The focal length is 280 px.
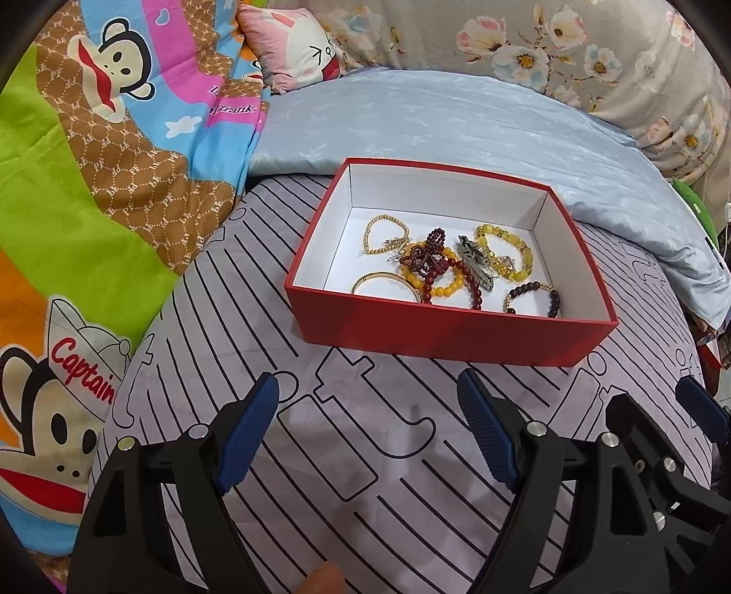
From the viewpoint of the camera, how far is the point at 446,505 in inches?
5.36

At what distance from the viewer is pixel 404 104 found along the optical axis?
0.497 metres

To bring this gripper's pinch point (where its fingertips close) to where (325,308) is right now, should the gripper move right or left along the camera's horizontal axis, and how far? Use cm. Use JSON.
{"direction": "left", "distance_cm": 2.3}

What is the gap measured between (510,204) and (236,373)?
31.7 cm

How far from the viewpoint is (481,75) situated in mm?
731

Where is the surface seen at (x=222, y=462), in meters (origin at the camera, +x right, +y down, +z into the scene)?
(-0.040, 0.046, 0.061)

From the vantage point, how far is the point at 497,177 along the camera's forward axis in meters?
0.255

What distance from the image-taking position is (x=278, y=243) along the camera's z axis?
11.01 inches

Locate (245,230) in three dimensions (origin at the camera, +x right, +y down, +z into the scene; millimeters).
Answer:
(-139, -77, 299)

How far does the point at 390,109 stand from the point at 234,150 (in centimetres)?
31.4

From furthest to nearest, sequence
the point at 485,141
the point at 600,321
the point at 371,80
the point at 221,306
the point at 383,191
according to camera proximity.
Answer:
the point at 371,80
the point at 485,141
the point at 383,191
the point at 221,306
the point at 600,321

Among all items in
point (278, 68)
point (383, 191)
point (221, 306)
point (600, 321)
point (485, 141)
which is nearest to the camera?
point (600, 321)

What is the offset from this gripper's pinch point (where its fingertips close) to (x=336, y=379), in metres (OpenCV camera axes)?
(-0.020, 0.023, 0.062)

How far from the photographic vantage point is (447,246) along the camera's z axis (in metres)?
0.274

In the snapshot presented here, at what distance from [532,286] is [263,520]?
29.1cm

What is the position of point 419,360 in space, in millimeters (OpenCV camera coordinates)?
(39, 47, 200)

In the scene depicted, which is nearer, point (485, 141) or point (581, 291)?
point (581, 291)

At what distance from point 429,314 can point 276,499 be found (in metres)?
0.152

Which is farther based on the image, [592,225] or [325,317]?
[592,225]

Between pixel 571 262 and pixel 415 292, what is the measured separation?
0.152 meters

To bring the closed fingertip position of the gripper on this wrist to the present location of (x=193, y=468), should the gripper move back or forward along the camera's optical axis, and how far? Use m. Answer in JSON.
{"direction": "back", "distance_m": 0.077}

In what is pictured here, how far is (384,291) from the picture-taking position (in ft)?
0.785

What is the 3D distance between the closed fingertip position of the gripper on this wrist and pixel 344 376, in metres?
0.069

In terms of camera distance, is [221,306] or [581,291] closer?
[581,291]

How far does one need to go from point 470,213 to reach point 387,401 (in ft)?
0.743

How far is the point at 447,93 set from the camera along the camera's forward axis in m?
0.604

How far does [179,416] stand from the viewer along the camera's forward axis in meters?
0.168
